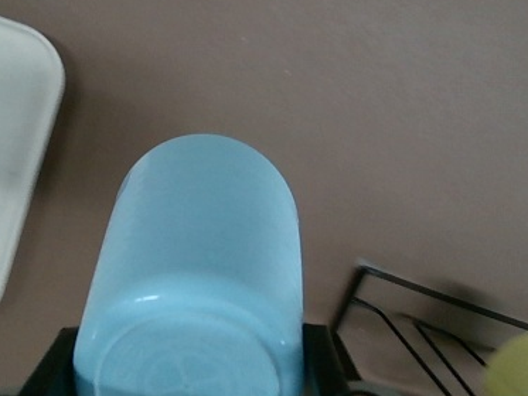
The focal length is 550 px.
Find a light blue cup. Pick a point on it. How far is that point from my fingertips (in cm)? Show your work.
Where the fingertips would meet: pixel (195, 350), depth ≈ 16.4 cm
Light blue cup: pixel (188, 359), depth ≈ 13.1 cm
Ahead = object depth - fingertip depth = 13.1 - 16.4 = -3.3 cm
Right of the fingertips ≈ 0.1 cm
Down from the fingertips ≈ -1.0 cm
Straight-line distance = sqrt(ahead^2 + right^2 + down^2) = sqrt((-3.3)^2 + 0.1^2 + (-1.0)^2) = 3.4 cm
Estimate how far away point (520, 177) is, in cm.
42.4
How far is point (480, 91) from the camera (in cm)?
40.7
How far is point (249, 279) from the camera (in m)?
0.137
